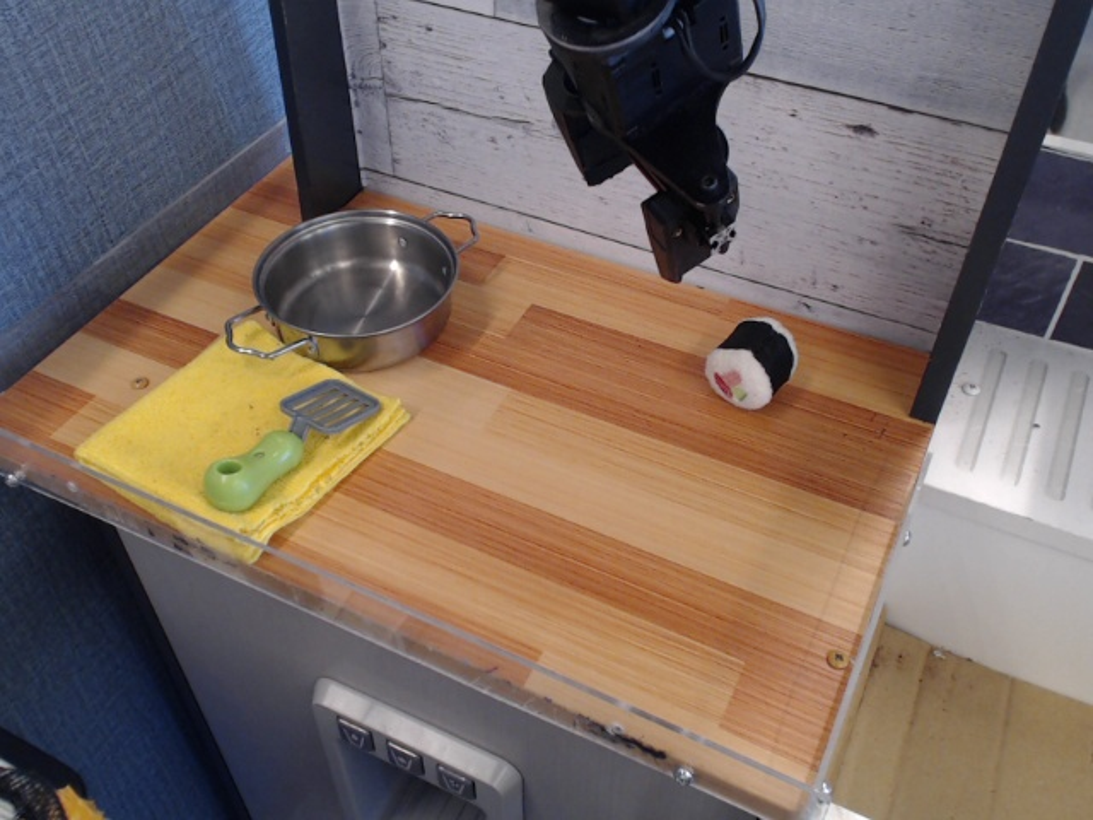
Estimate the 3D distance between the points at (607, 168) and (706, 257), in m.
0.057
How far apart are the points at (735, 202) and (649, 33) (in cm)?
7.1
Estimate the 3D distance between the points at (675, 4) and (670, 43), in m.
0.013
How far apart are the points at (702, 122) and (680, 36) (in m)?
0.029
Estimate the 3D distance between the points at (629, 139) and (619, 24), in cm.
4.7
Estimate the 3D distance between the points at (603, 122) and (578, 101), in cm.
3.5
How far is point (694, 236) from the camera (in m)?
0.341
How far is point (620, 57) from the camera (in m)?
0.295
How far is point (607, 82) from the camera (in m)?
0.303
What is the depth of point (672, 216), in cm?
32.8
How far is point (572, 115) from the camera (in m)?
0.363
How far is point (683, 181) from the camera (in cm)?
31.5
